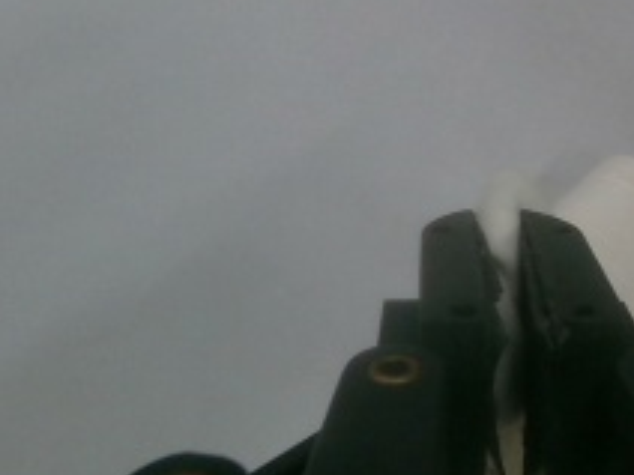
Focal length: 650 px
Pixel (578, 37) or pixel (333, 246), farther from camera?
For pixel (578, 37) versus pixel (333, 246), the deeper object is pixel (578, 37).

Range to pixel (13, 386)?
The z-distance from the camera to pixel (13, 386) is 149mm.

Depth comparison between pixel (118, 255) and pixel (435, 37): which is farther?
Comparing how far pixel (118, 255) and pixel (435, 37) are from the camera, the farther is pixel (435, 37).

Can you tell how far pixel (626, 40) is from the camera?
Measured from the camera, pixel (626, 40) is 241mm away.

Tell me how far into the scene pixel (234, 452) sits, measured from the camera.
In camera coordinates, pixel (234, 452) has a depth of 148mm.

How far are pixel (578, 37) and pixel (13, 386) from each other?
Measured point to point, pixel (578, 37) and pixel (13, 386) are 214mm apart.

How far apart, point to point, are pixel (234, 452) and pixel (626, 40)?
The distance from pixel (234, 452) to pixel (626, 40) is 211mm.

